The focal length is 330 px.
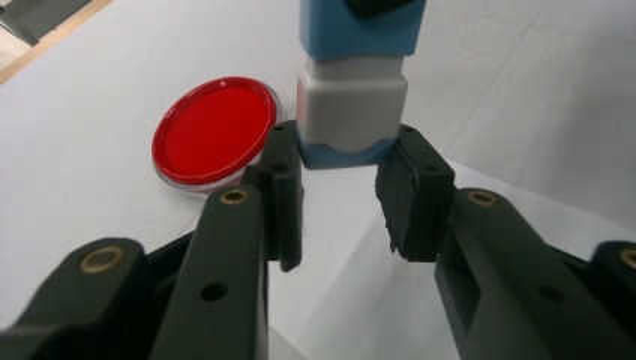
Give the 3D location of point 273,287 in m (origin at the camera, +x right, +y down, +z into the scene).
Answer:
(-0.019, 0.047, 0.143)

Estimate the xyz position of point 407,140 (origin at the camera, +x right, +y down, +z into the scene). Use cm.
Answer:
(2.6, -1.2, 9.6)

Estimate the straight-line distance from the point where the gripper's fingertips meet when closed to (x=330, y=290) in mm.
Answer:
58

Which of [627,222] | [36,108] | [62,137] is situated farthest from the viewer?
[36,108]

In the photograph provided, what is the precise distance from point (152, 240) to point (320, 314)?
100 millimetres

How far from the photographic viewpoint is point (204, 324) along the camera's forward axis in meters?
0.046

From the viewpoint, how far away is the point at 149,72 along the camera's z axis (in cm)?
25.7

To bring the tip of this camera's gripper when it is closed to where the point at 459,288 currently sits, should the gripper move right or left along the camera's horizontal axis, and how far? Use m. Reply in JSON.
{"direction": "right", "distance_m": 0.028}

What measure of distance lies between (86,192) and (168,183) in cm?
7.2

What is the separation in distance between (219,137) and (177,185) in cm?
3.4

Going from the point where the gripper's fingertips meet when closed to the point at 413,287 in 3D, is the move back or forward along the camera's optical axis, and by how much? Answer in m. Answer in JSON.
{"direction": "forward", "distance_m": 0.021}

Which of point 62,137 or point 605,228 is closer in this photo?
point 605,228

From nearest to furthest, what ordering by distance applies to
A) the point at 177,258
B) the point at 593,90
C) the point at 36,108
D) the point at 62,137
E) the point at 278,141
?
the point at 177,258, the point at 278,141, the point at 593,90, the point at 62,137, the point at 36,108

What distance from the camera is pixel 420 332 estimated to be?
0.120m

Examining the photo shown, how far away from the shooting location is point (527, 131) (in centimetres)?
15.1

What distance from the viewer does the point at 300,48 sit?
0.225 metres

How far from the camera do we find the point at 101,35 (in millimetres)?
314

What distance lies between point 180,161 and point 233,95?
0.051 m

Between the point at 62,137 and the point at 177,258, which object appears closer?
the point at 177,258

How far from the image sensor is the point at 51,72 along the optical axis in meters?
0.299

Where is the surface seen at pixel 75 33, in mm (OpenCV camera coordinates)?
(-248, -150, 330)

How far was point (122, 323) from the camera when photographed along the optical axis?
5.1 centimetres

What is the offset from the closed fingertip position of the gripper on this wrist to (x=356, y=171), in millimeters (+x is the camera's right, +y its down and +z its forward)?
(14, 0, 55)

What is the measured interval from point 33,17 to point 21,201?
1.573 meters

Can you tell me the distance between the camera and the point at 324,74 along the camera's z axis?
81mm

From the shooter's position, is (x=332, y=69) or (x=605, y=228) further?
(x=605, y=228)

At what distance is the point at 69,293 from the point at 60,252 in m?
0.172
